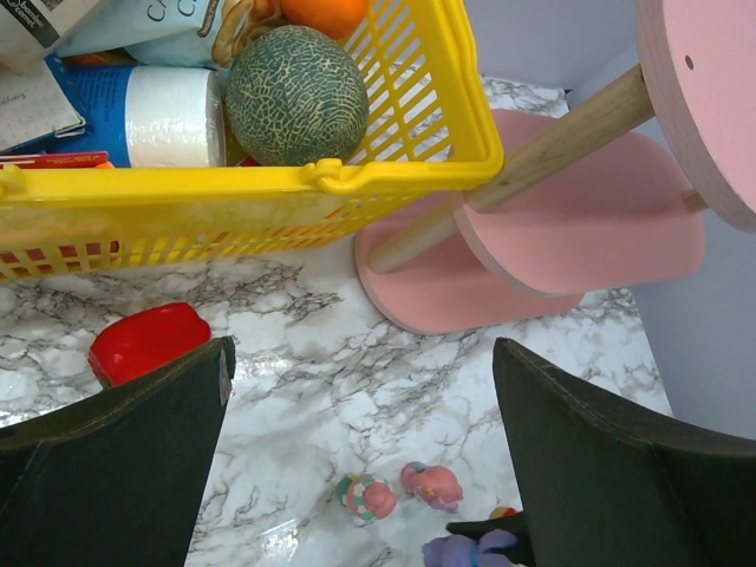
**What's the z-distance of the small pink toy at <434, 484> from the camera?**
449 millimetres

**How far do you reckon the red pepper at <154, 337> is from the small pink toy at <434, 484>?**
290 millimetres

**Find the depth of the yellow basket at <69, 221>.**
255 millimetres

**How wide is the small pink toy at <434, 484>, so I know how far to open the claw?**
35 millimetres

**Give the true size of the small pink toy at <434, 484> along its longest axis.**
67 millimetres

